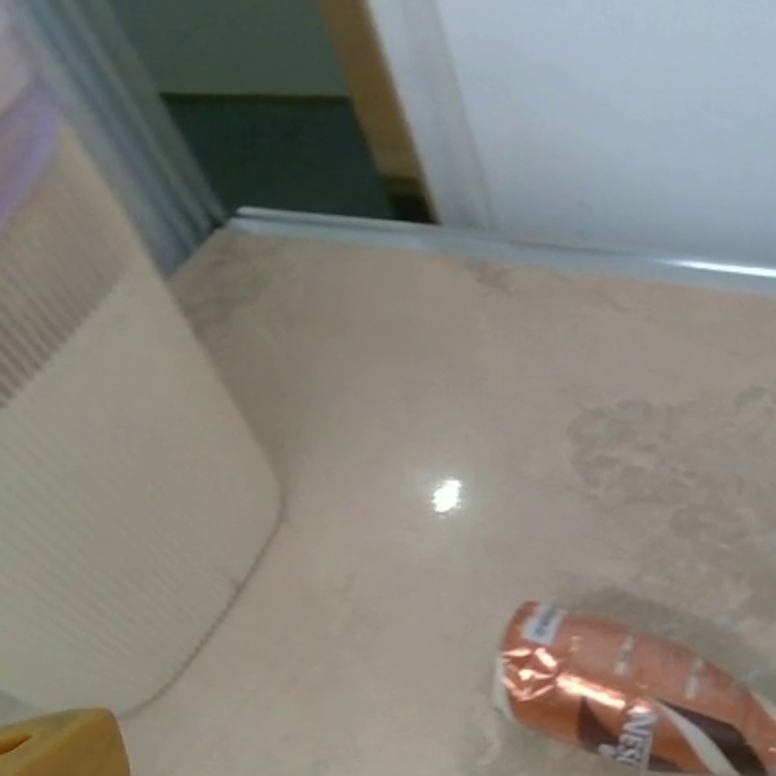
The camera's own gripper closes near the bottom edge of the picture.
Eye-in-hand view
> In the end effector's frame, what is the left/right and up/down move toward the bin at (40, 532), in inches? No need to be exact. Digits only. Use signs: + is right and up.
(-8, -4)
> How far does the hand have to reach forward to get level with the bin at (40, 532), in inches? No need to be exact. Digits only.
9
